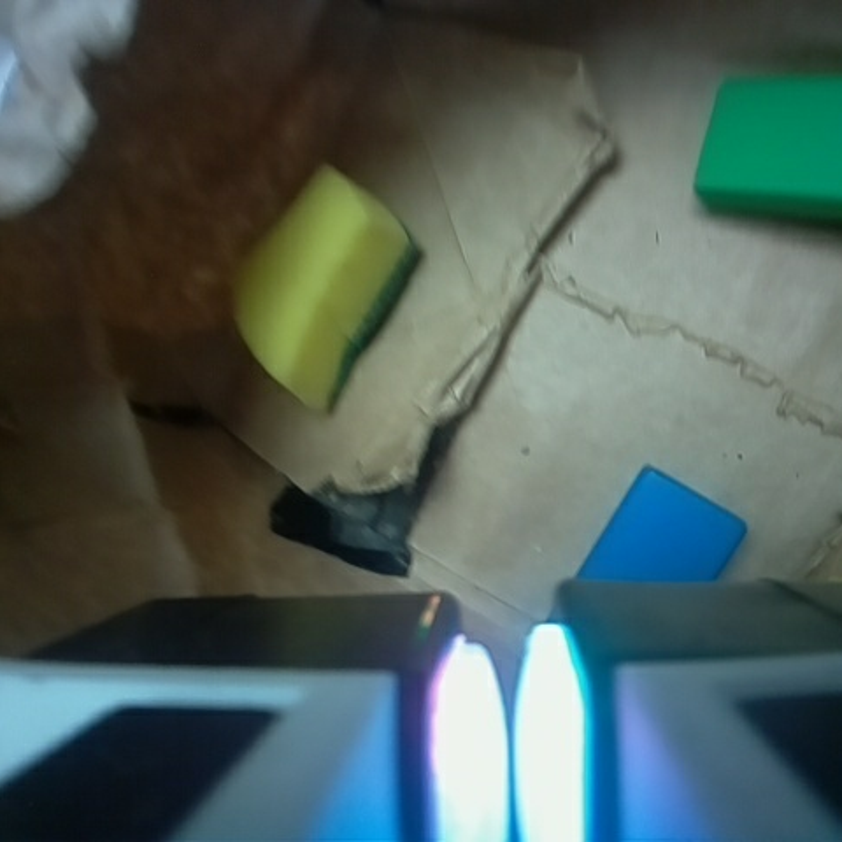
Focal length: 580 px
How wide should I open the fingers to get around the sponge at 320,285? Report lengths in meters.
Approx. 0.043 m

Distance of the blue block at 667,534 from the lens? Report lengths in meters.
Approx. 0.147 m

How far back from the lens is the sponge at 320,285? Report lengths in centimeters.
Approx. 16.2 cm

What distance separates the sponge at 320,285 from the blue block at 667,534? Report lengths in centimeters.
Approx. 11.5 cm

